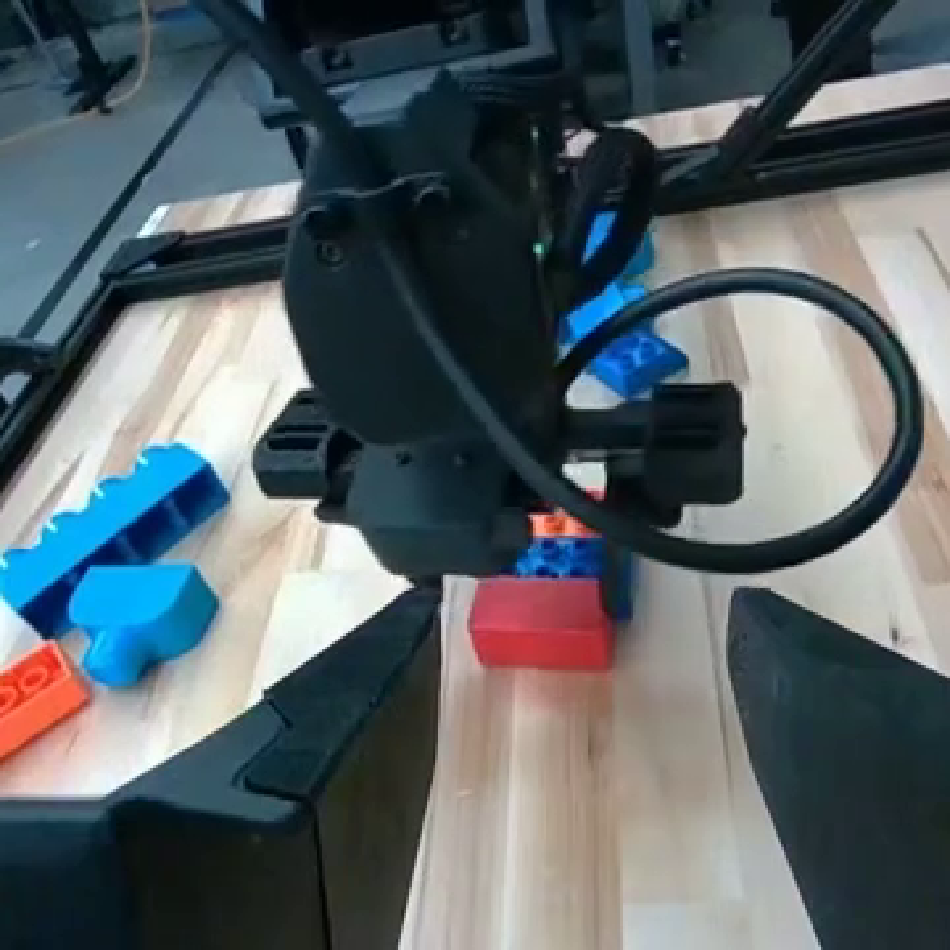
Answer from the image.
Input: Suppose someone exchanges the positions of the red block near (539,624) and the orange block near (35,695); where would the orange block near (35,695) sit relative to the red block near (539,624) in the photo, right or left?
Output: right
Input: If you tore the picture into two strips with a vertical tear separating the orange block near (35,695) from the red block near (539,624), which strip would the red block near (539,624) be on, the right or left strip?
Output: right
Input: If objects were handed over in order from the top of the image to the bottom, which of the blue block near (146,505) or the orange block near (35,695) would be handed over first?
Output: the blue block
